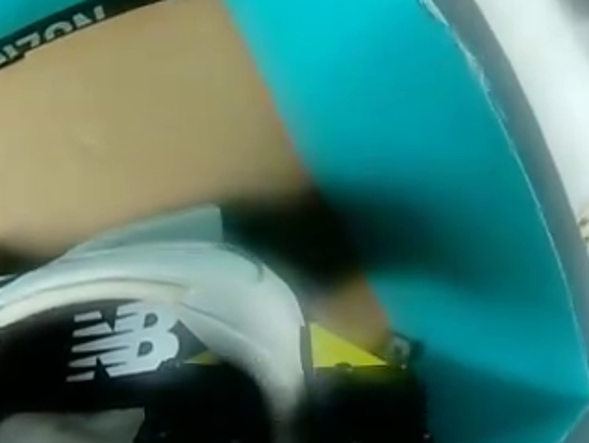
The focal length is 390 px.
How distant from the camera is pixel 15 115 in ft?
0.64

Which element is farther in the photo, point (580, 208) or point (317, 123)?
point (580, 208)

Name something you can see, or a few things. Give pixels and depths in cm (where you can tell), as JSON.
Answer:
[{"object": "teal box wall", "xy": [341, 49], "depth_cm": 14.2}, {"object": "shoe", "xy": [65, 347]}]

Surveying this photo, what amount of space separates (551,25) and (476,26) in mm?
1712

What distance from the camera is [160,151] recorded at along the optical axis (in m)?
0.22

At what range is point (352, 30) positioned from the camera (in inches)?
5.08

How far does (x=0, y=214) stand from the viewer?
19.2cm

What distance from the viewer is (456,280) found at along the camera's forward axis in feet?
0.48

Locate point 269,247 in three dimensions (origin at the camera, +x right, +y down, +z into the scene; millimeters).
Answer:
(-15, 15, 228)

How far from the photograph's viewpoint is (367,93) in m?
0.14

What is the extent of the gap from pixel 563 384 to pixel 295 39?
7.30 inches

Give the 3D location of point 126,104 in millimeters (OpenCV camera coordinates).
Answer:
(-102, -69, 214)

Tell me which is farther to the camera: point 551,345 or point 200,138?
point 200,138

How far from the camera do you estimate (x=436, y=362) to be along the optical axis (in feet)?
0.63

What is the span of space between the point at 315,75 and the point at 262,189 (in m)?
0.08

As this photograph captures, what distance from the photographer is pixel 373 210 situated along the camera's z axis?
18.6 cm

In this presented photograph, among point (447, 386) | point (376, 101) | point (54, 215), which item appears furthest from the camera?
point (54, 215)

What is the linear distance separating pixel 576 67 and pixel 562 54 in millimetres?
119
